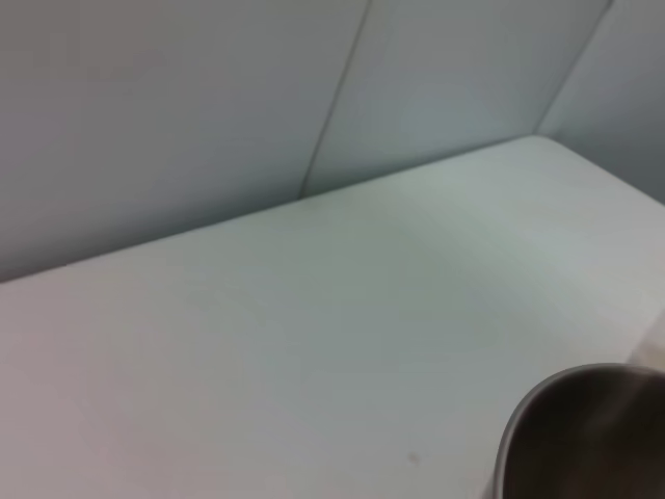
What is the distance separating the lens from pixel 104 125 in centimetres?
32.5

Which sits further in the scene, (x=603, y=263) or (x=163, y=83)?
(x=603, y=263)

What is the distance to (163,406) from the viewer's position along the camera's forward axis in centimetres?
29.1

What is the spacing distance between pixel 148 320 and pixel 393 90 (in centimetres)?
26.6

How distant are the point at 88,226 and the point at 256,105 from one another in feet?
0.402

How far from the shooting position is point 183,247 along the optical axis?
384 mm

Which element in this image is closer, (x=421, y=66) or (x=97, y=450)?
(x=97, y=450)

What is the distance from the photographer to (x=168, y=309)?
0.340 m

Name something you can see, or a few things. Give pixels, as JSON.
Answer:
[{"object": "bowl", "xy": [582, 438]}]

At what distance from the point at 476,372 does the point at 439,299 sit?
0.062 meters

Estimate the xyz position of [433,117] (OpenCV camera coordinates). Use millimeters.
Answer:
(95, -119, 560)

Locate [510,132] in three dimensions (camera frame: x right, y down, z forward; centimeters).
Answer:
(20.2, -13.1, 69.6)

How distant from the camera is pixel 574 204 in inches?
23.72

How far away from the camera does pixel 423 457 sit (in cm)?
31.3

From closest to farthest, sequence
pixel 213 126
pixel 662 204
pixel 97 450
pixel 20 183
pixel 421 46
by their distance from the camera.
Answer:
pixel 97 450
pixel 20 183
pixel 213 126
pixel 421 46
pixel 662 204

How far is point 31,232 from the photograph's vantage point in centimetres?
33.8

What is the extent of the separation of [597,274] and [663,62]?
0.892 ft

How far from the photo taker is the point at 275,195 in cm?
47.0
